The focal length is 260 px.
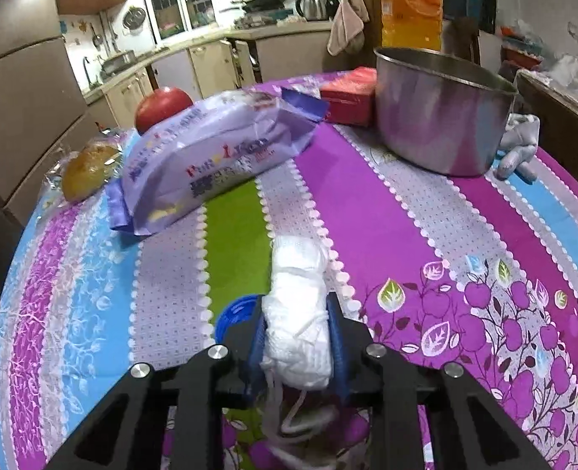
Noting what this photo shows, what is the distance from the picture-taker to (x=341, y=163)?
21.2 centimetres

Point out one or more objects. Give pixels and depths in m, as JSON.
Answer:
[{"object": "purple wrapper pack", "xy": [211, 152], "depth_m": 0.175}, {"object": "crumpled white tissue", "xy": [300, 321], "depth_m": 0.096}, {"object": "wrapped bun", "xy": [87, 169], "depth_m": 0.240}, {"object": "steel pot", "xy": [439, 110], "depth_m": 0.155}, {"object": "striped purple tablecloth", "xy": [380, 216], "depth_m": 0.170}]

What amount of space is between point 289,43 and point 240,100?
4.085ft

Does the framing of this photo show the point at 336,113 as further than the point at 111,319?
Yes

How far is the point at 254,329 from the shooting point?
0.092 metres

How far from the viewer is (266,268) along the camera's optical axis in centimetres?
15.3

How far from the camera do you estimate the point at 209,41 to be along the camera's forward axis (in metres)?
1.942

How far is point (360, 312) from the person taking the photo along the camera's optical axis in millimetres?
127

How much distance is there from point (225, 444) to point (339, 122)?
0.952 feet

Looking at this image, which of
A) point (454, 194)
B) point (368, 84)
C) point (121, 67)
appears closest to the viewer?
point (454, 194)

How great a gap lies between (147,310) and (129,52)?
2861 mm

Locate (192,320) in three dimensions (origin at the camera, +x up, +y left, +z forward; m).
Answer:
(-0.049, 0.056, 0.136)

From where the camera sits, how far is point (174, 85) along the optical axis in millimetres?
2145

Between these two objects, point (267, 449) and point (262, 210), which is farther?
point (262, 210)

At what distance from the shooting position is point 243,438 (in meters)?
0.092

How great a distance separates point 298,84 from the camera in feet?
1.236

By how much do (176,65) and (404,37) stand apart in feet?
8.573

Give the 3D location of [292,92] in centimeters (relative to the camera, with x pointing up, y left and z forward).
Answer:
(14.1, -0.2, 22.8)
